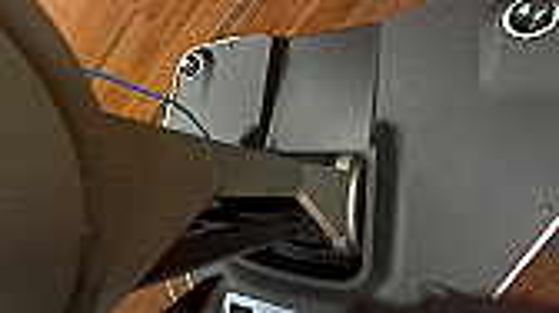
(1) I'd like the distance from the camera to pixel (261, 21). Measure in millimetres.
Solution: 881 millimetres
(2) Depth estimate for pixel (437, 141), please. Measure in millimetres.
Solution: 384 millimetres
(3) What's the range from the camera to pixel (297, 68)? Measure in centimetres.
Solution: 54.7 centimetres
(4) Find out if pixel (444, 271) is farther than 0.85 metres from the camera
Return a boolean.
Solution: False
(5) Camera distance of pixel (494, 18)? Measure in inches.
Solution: 15.2 inches
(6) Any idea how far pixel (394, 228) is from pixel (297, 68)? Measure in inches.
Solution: 12.7 inches
